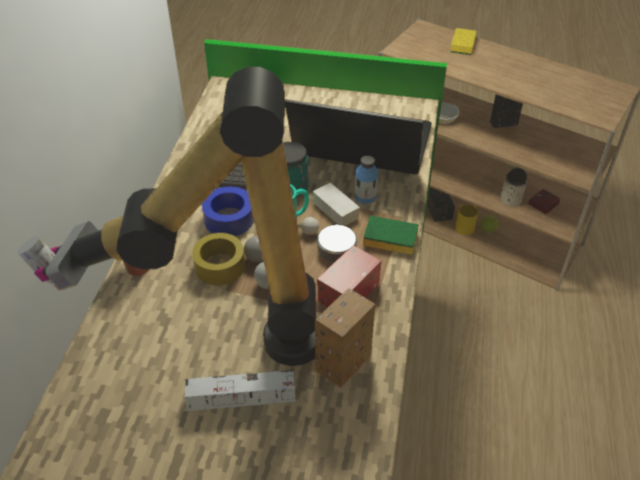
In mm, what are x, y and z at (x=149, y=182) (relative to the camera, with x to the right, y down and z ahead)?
(-469, -158, 1998)

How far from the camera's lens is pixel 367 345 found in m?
1.342

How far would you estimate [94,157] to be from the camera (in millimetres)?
1646

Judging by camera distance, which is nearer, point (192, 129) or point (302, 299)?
point (302, 299)

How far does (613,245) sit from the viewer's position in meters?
2.763

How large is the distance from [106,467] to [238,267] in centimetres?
47.2

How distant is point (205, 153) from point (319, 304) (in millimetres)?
536

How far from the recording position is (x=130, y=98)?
1.799 meters

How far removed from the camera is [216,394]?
4.173ft

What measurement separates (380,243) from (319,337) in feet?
1.187

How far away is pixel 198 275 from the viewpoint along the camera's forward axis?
1517mm

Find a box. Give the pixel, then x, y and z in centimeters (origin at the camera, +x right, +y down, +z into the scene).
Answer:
(239, 390), at (-14.2, 26.5, 127.7)

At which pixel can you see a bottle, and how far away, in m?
[366,181], 1.640 m

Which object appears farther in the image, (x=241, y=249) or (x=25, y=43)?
(x=241, y=249)

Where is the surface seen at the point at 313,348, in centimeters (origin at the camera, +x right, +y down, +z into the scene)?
(-1.2, 20.3, 135.6)

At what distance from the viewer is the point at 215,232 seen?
1610 millimetres

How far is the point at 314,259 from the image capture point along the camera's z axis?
5.129 ft

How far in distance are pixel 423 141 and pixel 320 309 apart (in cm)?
59.8

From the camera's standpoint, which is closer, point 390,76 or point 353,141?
point 353,141
